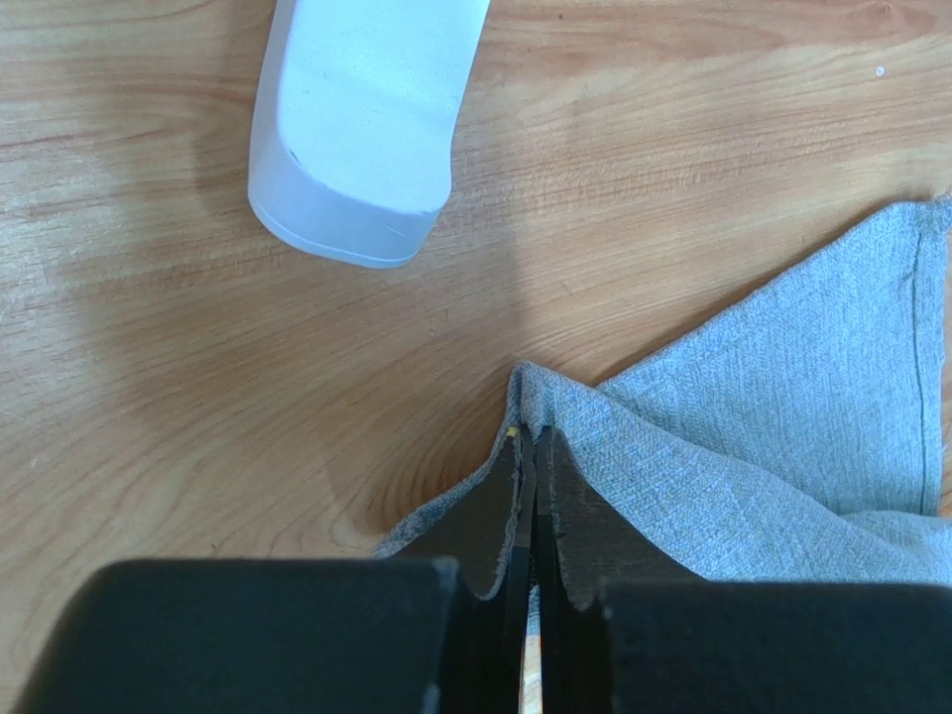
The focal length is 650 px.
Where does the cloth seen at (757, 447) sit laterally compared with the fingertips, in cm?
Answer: Right by 6.9 cm.
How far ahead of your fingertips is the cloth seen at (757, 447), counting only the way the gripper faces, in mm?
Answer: Around 29 mm.
